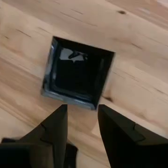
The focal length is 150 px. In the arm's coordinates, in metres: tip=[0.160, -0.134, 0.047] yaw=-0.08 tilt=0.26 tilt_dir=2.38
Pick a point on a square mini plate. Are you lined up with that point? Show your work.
Square mini plate: pixel (78, 73)
Spot straight below the gripper: (91, 91)
Error right in the image ≈ -0.013 m
Error up in the image ≈ 0.018 m
Image right, in the arm's axes = (cos(yaw), sin(yaw)) = (cos(-0.08), sin(-0.08)) = (0.997, -0.080)
Image up, in the arm's axes = (-sin(yaw), cos(yaw)) = (0.080, 0.997)
Move = error right · image right + error up · image up = -0.013 · (0.997, -0.080) + 0.018 · (0.080, 0.997) = (-0.012, 0.019) m
Target = tip + move = (0.160, -0.134) + (-0.012, 0.019) = (0.148, -0.115) m
Length of the move = √((-0.012)² + 0.019²) = 0.022 m
Lined up (within 0.02 m)? 0.022 ≥ 0.02, so no
